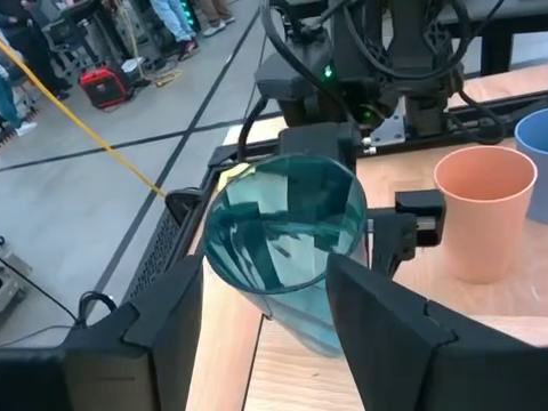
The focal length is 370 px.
> Operator question: is the tumbler located at (292,244) on the right of the gripper?
yes
> Along the approach axis only, how far from the fingertips to the tumbler located at (292,244) (mm)? A rough figure will do.
about 135 millimeters
